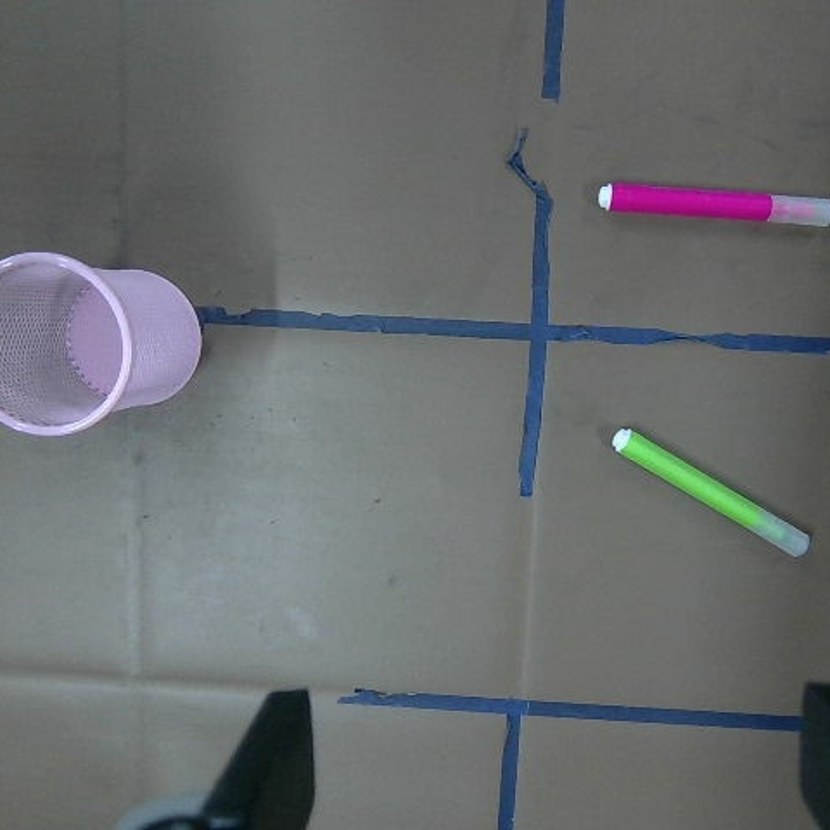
Robot: what's my move to the pink pen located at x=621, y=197 in my own frame, on all axes? Tell me briefly.
6.1 cm right, 15.4 cm up and 31.5 cm forward, gripper frame.
